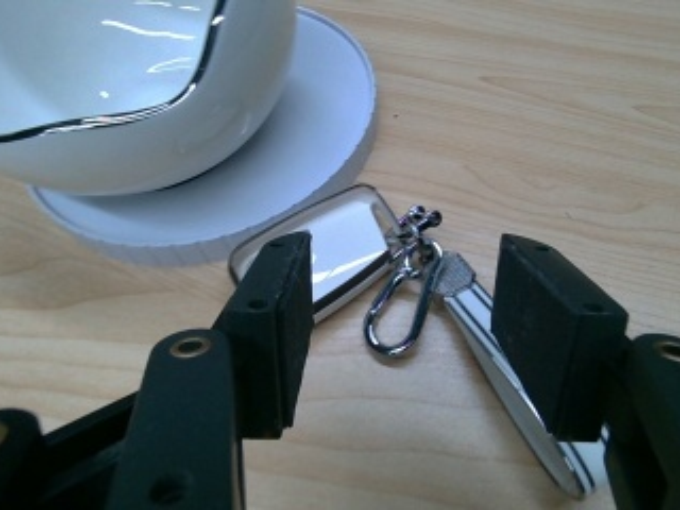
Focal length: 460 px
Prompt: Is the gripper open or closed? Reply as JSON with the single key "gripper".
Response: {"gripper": "open"}

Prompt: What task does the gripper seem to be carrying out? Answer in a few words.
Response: Reaching to pick up the keychain

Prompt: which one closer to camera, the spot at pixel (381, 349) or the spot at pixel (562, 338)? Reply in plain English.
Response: Comparing the spot at pixel (381, 349) with the spot at pixel (562, 338), the nearer to the camera is the spot at pixel (562, 338).

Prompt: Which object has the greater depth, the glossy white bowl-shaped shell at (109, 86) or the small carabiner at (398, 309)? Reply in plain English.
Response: As for the glossy white bowl-shaped shell at (109, 86) and the small carabiner at (398, 309), the farther away is the glossy white bowl-shaped shell.

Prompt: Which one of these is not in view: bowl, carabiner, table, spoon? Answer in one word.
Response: Spoon

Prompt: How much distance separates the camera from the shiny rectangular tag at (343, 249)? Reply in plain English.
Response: The depth of the shiny rectangular tag at (343, 249) is 17.7 centimeters.

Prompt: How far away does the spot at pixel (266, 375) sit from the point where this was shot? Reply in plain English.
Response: The distance from the camera to the spot at pixel (266, 375) comes out to 7.6 centimeters.

